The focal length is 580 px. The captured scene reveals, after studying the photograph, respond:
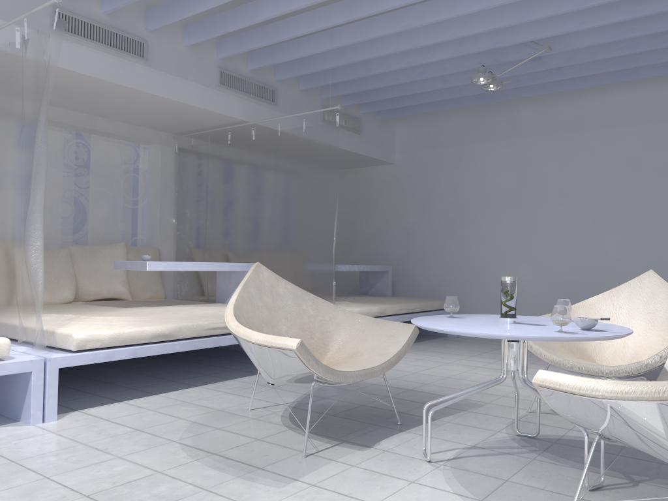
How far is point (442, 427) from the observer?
2.71m

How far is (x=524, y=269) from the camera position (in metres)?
6.14

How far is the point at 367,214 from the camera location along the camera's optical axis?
7364 millimetres

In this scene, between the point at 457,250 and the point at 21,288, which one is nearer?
the point at 21,288

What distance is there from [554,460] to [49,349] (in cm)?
241

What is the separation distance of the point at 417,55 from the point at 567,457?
3.58 metres

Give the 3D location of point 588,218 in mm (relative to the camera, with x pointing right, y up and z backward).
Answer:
(2535, 322, -5772)

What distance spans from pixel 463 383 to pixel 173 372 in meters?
1.94

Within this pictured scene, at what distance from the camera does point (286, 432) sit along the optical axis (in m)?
2.59

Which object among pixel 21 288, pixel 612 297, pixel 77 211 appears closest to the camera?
pixel 21 288

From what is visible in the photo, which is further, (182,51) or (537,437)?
(182,51)

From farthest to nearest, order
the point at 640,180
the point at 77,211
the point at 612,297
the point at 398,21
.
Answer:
the point at 640,180, the point at 77,211, the point at 398,21, the point at 612,297

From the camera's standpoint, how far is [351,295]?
6477mm

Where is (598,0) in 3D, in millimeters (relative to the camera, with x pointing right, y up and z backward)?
(1692, 1596, -3701)

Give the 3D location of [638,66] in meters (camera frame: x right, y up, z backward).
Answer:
(2.55, 1.54, -4.83)

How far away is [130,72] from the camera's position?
4.17m

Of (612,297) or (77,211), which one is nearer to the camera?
(612,297)

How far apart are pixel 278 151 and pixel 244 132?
846mm

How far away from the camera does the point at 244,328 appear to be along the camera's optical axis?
2376 mm

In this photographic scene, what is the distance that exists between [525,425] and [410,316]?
261 cm

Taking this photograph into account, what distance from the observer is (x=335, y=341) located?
294 centimetres

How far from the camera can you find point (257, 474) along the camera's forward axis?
2.07m

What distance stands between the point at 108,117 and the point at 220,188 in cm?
114
